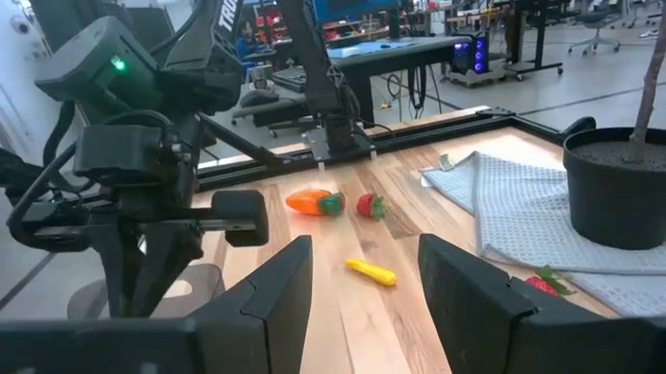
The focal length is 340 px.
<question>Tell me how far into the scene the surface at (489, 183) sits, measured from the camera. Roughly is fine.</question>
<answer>About 0.51 meters.</answer>
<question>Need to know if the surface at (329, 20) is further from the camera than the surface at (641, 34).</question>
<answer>No.</answer>
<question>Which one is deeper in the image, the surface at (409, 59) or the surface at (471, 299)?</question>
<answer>The surface at (409, 59).</answer>
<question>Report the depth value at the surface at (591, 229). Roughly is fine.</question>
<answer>About 0.36 meters.</answer>
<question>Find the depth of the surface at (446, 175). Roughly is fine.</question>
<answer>About 0.56 meters.</answer>
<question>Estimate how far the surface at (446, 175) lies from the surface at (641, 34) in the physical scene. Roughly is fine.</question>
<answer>About 6.70 meters.</answer>
